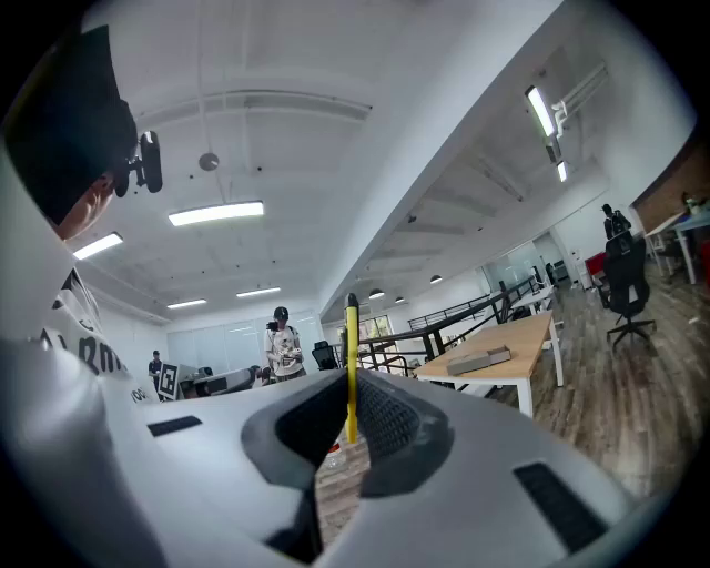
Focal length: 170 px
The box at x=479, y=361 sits 0.7 m from the camera.
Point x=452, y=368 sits 0.8 m from the camera.
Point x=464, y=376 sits 0.8 m from the camera.
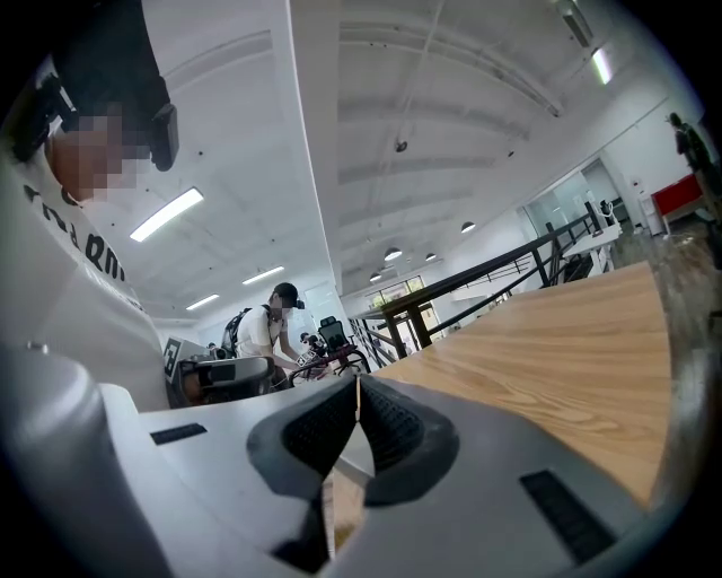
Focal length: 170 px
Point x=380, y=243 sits 6.3 m from the camera.
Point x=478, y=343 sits 0.5 m from the camera.
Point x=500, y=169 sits 3.8 m from the camera.
